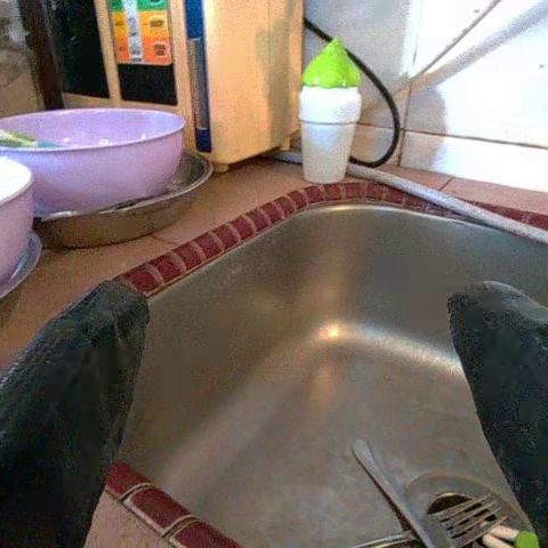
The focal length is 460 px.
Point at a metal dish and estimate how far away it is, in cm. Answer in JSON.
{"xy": [125, 222], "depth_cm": 28.3}
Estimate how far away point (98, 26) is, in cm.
39.9
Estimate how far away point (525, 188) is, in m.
0.403
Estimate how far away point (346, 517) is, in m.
0.299
